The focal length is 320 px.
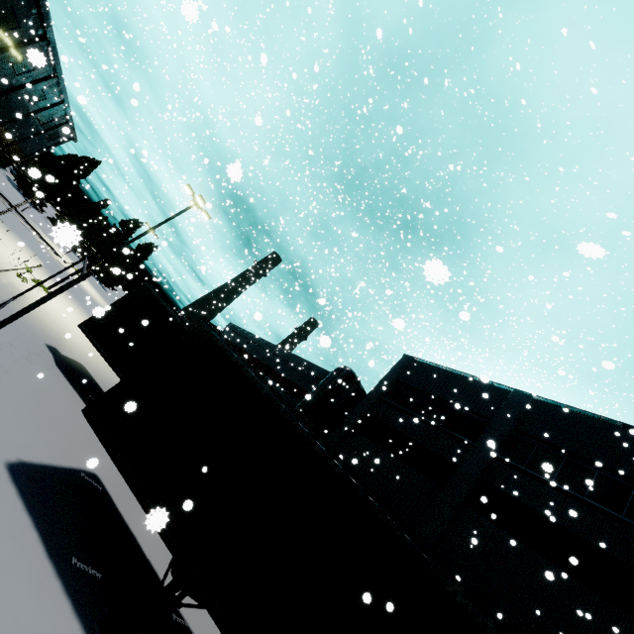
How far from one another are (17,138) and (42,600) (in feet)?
282

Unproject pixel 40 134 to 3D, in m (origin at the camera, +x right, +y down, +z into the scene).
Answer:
(-54.67, -36.09, 62.59)

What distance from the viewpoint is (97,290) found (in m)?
45.1

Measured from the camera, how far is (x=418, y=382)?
859 inches

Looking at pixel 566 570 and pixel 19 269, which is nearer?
pixel 566 570

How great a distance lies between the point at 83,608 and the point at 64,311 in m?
17.9

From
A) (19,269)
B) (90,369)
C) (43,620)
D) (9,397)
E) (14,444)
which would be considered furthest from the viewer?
(19,269)

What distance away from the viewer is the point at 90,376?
43.4 ft

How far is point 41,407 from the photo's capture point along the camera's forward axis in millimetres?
7965

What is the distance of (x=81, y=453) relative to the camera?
26.3 feet

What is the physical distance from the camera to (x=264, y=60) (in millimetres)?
5238

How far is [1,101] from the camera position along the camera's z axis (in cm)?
4753

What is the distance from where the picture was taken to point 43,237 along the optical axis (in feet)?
110

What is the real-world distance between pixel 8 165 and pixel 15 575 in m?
96.0

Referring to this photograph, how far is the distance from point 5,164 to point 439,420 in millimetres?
96370

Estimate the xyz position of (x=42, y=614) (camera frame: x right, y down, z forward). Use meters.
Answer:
(-3.57, 3.87, 4.12)

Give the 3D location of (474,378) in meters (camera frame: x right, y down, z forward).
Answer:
(9.90, 3.90, 19.98)

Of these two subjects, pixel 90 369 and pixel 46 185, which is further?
pixel 46 185

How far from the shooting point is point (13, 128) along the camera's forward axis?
5622cm

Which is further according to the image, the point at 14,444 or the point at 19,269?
the point at 19,269

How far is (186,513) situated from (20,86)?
68863 millimetres

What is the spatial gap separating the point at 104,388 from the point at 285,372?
18502 mm

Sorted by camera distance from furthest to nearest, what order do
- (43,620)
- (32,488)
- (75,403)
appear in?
(75,403) > (32,488) > (43,620)
